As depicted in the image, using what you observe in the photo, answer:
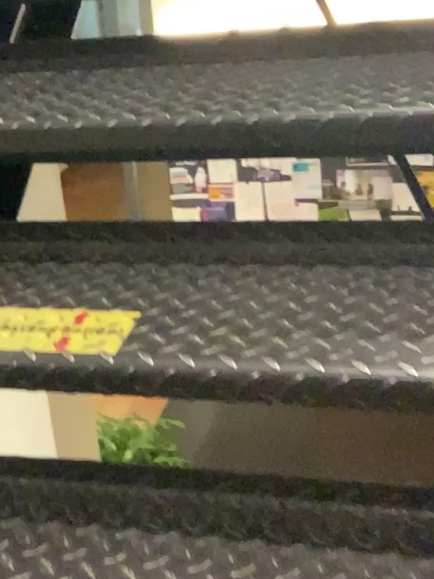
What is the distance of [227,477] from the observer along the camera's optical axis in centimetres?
124

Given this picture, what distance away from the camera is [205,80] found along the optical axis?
1.50 meters

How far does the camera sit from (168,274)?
137 centimetres

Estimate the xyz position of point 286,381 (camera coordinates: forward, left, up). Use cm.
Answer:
(115, -7, -9)

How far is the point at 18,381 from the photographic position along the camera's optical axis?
1219 millimetres

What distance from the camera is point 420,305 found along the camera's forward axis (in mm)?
1243

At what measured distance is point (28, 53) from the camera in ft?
5.50

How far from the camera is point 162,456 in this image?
1.23 metres

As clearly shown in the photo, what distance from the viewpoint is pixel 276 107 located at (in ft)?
4.65

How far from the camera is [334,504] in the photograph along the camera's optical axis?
120 cm

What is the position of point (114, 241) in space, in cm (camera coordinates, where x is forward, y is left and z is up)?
(147, 13, 6)
